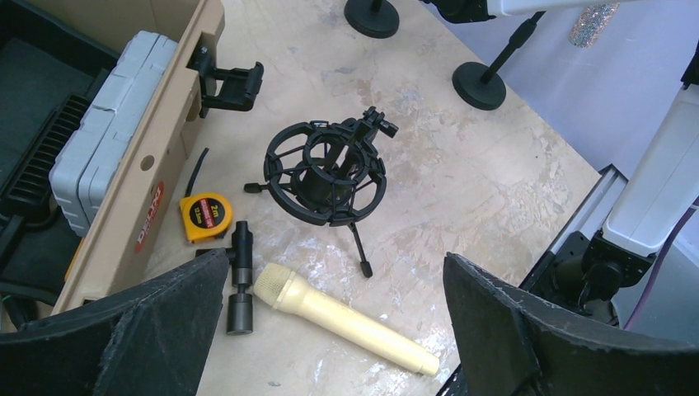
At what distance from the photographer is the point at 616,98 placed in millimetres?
621

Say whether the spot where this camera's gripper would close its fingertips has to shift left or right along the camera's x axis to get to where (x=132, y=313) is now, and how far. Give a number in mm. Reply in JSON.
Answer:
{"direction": "left", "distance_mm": 44}

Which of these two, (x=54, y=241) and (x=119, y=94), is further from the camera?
(x=54, y=241)

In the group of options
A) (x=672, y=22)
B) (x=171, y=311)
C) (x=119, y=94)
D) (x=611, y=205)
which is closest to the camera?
(x=171, y=311)

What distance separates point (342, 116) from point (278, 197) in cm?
34.6

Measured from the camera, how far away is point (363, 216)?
266 mm

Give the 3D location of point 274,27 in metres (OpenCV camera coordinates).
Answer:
(-0.140, -0.300, 0.609)

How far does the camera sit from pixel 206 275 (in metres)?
0.12

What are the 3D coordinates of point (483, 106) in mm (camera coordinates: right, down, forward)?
(239, -177, 658)

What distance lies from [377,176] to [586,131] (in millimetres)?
596

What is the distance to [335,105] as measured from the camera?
1.876 feet

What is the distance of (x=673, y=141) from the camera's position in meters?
0.32

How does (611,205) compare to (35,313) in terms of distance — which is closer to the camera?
(35,313)

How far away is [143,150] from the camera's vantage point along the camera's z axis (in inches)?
10.79

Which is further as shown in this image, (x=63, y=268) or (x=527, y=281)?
(x=527, y=281)

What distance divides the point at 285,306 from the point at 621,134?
66.5cm

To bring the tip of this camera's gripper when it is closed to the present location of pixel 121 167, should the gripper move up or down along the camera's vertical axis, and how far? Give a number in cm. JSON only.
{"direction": "up", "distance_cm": 5.0}

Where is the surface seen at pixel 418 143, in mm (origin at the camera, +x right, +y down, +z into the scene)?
(104, -94, 584)

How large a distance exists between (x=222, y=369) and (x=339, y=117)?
38.2 centimetres

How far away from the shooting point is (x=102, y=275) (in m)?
0.23

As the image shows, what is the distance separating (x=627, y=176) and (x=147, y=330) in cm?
82.6

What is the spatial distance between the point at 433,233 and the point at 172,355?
0.45 metres

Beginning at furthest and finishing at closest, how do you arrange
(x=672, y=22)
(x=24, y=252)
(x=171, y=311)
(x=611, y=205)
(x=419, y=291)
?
(x=611, y=205) → (x=672, y=22) → (x=419, y=291) → (x=24, y=252) → (x=171, y=311)

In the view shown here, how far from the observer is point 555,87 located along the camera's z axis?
0.68 metres

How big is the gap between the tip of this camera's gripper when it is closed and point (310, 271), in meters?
0.31

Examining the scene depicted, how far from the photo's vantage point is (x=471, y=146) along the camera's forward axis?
2.015ft

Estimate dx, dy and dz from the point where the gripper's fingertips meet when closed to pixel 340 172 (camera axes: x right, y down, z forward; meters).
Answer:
(-0.004, -0.048, 0.146)
